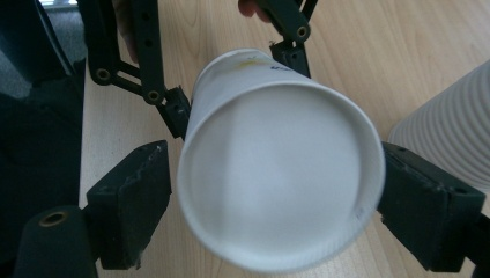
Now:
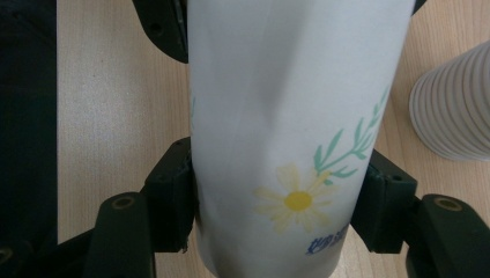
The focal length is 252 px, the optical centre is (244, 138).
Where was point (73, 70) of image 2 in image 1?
[95, 149]
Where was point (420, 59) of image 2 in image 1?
[389, 113]
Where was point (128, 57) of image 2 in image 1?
[142, 134]
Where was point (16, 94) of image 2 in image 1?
[40, 174]
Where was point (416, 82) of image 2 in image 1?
[390, 133]
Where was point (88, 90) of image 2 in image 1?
[107, 166]
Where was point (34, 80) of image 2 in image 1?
[55, 160]
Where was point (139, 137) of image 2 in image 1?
hidden
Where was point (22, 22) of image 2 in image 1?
[49, 112]
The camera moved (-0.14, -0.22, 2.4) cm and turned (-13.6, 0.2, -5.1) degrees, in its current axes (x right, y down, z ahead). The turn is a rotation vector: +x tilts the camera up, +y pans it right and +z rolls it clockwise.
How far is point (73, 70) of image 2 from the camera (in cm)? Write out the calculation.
Same point in image 1: (95, 149)
Lens distortion: small
Without the rotation = (95, 149) rotated by (13.6, -0.2, 5.1) degrees = (92, 75)
Shift in x = 92 - 73 = 19 px
Pixels from centre = 92 - 244 = -152 px
Depth = (focal length · move right - pixels from centre · move ahead) / shift = (252 · (-0.14) - (-152) · 2.4) / 19 = (-35.28 - (-364.8)) / 19 = 329.52 / 19 = 17.3 cm
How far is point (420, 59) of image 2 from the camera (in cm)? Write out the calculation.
Same point in image 1: (389, 113)
Lens distortion: small
Without the rotation = (389, 113) rotated by (13.6, -0.2, 5.1) degrees = (399, 64)
Shift in x = 399 - 420 = -21 px
Pixels from centre = 399 - 244 = 155 px
Depth = (focal length · move right - pixels from centre · move ahead) / shift = (252 · (-0.14) - 155 · 2.4) / (-21) = (-35.28 - 372) / (-21) = -407.28 / (-21) = 19.4 cm
